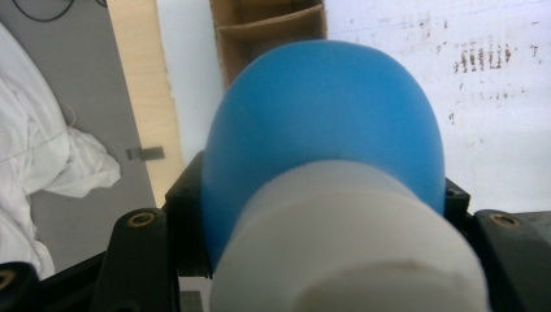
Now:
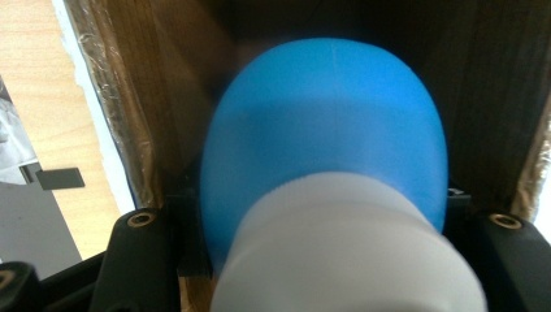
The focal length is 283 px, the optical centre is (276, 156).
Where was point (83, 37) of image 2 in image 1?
[220, 66]
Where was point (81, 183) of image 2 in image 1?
[163, 156]
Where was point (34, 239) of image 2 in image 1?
[83, 247]
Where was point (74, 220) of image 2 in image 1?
[156, 180]
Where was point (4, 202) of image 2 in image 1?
[64, 213]
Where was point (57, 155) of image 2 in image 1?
[152, 139]
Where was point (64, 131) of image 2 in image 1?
[158, 124]
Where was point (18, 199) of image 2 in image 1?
[75, 211]
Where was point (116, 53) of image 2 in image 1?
[225, 70]
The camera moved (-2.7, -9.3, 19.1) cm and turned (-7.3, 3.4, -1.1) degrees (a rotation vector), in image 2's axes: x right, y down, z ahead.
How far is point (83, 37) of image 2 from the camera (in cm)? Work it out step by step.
In image 1: (220, 66)
Lens distortion: small
Corrected for the turn = (220, 66) rotated by (7.3, -3.4, 1.1) degrees = (201, 21)
Parallax in x = 201 - 83 = 118 px
Pixels from centre = 201 - 276 = -75 px
Depth = (focal length · move right - pixels from centre · move ahead) / parallax = (283 · (-2.7) - (-75) · 19.1) / 118 = (-764.1 - (-1432.5)) / 118 = 668.4 / 118 = 5.7 cm
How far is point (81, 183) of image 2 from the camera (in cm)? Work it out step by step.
In image 1: (163, 156)
Lens distortion: small
Corrected for the turn = (163, 156) rotated by (7.3, -3.4, 1.1) degrees = (142, 117)
Parallax in y = 117 - 183 = -66 px
Pixels from centre = 117 - 156 = -39 px
Depth = (focal length · move down - pixels from centre · move ahead) / parallax = (283 · (-9.3) - (-39) · 19.1) / (-66) = (-2631.9 - (-744.9)) / (-66) = -1887 / (-66) = 28.6 cm
